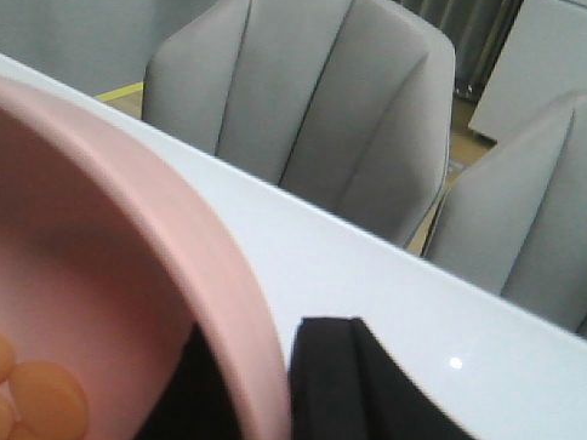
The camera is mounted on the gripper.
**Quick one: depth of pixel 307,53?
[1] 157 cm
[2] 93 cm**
[2]

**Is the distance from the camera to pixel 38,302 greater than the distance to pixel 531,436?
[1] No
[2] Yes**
[1]

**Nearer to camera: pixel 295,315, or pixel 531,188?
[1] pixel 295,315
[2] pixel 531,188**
[1]

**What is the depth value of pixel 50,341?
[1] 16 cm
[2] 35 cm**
[1]

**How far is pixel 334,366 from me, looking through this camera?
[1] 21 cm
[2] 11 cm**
[2]

